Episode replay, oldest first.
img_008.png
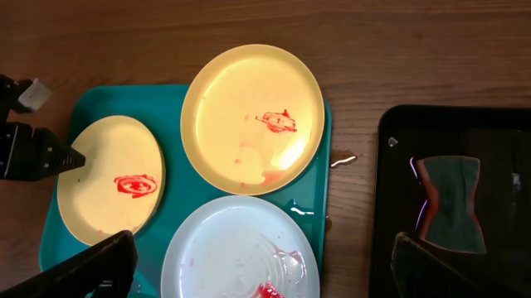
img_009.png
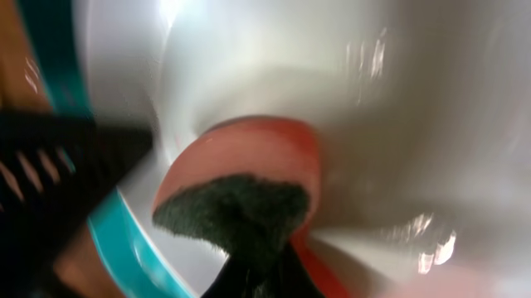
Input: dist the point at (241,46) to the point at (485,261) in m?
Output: 0.097 m.
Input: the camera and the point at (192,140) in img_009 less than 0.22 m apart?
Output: Yes.
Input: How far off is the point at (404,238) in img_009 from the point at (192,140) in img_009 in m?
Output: 0.084 m.
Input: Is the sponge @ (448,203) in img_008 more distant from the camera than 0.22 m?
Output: Yes.
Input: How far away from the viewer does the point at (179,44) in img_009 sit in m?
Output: 0.092 m.
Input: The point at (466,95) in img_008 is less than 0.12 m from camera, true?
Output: No.
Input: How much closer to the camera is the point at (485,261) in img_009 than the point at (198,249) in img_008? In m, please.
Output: 0.251 m.
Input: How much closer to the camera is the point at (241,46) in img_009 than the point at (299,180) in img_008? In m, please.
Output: 0.242 m.
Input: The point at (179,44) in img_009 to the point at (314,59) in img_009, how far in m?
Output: 0.048 m.
